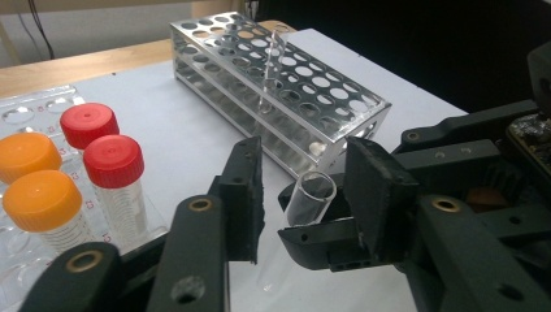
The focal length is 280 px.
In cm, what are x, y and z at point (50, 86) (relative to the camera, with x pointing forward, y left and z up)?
(35.0, 28.1, 8.6)

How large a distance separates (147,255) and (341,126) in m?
0.195

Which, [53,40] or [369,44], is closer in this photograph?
[369,44]

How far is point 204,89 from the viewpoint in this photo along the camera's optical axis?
340 mm

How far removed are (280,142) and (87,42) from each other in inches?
76.03

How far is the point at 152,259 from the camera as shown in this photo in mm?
70

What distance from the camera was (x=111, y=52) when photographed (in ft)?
1.410

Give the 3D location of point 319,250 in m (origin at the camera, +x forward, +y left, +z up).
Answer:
(0.104, -0.017, -0.035)

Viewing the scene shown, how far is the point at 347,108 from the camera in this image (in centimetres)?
25.8

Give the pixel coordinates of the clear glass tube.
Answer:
(311, 198)

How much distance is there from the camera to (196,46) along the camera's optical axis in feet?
0.995

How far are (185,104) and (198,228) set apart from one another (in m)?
0.299

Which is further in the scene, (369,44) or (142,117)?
(369,44)

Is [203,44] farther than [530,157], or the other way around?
[203,44]

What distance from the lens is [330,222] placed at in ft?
0.355

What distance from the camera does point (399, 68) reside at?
1.063 meters

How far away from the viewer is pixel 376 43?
1.094 meters
